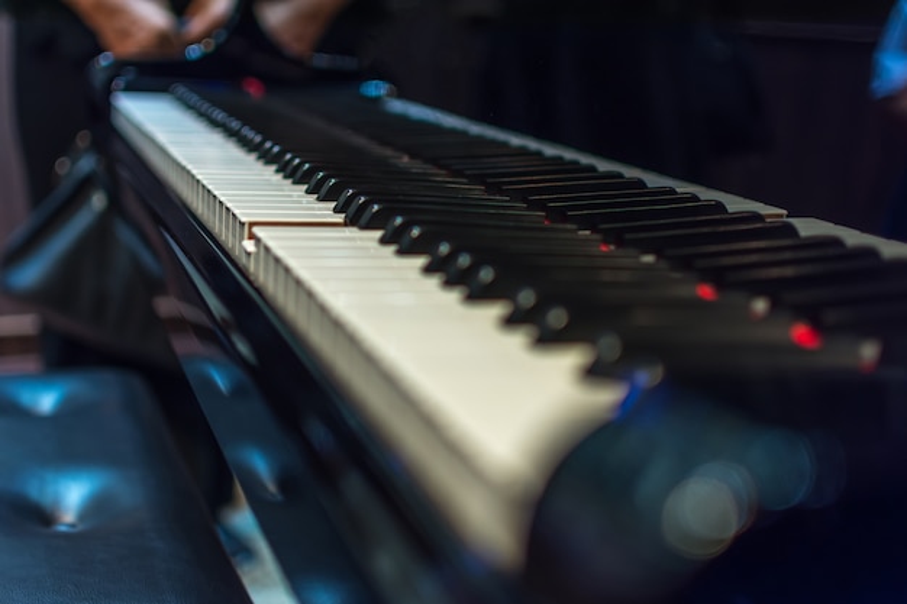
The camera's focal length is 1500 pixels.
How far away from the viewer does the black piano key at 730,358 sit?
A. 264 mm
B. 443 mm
B.
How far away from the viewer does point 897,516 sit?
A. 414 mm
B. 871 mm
A.
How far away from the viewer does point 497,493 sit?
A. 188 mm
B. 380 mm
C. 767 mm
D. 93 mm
B.
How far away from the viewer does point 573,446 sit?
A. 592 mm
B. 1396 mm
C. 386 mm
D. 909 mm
C.
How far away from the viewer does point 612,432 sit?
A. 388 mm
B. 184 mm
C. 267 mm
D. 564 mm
A.
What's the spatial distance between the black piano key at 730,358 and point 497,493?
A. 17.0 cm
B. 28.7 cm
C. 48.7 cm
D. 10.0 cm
D.
